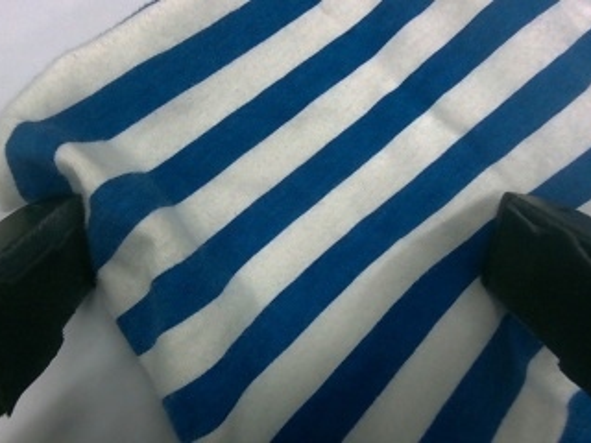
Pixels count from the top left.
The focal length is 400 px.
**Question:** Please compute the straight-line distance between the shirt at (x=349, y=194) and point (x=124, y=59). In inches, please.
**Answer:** approx 2.2 in

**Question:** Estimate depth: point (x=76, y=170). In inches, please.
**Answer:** Maybe 2.9 in.

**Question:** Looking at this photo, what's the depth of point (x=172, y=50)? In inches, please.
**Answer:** Depth: 3.3 in.

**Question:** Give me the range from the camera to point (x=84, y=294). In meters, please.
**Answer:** Approximately 0.078 m.

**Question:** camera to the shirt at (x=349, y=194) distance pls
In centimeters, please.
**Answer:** I'd say 8.9 cm.

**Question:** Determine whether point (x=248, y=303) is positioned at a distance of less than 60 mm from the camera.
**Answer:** No

